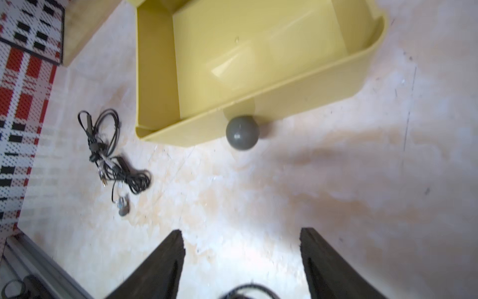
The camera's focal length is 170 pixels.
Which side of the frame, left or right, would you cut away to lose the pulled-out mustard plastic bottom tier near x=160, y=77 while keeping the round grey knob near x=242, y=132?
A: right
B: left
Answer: B
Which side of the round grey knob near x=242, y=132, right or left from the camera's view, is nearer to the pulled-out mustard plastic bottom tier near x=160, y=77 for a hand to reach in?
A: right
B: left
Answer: B
